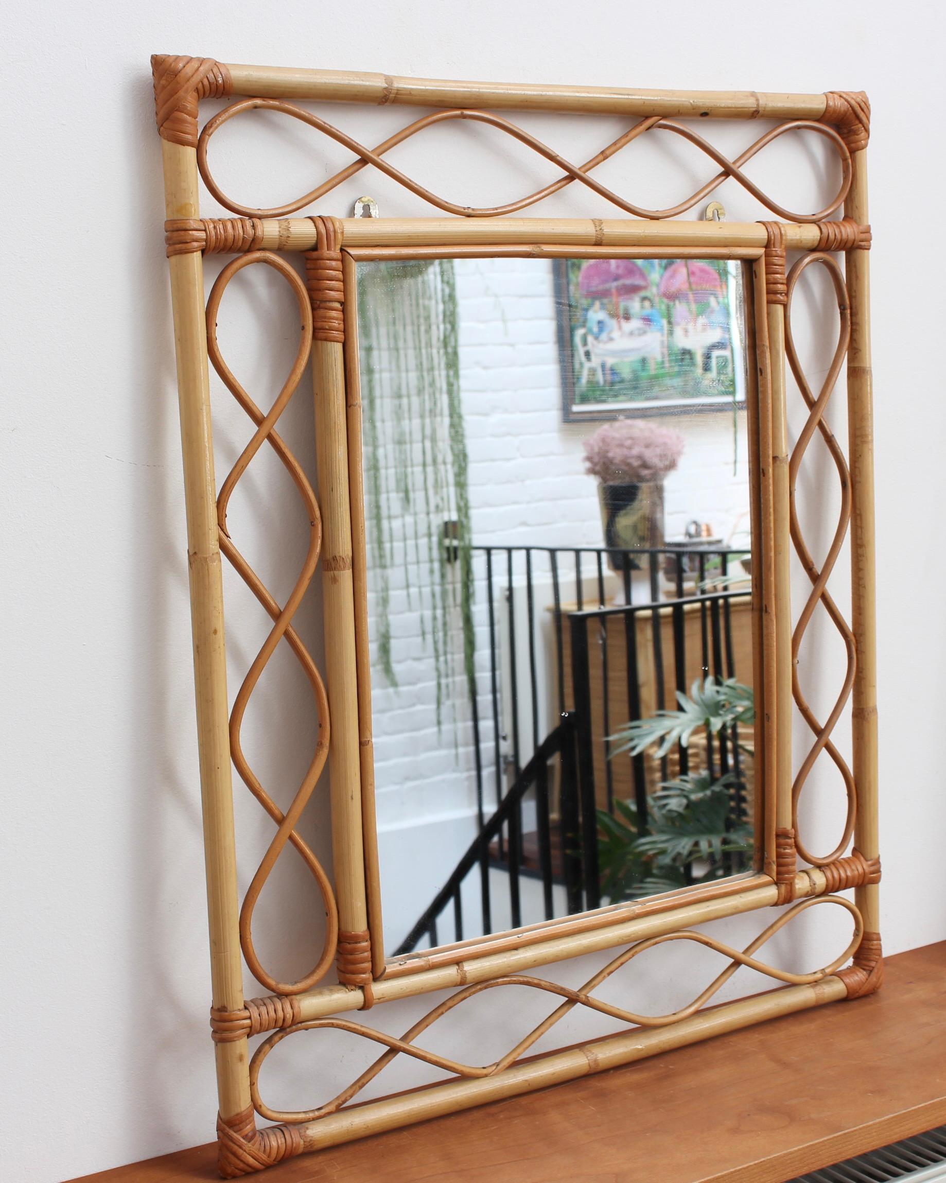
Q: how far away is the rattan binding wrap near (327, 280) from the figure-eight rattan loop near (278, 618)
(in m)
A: 0.217 m.
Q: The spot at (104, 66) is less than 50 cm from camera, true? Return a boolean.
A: False
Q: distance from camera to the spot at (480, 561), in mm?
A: 1187 mm.
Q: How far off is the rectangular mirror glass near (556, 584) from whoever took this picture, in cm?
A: 121.7 cm.
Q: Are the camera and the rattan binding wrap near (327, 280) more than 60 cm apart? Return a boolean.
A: True
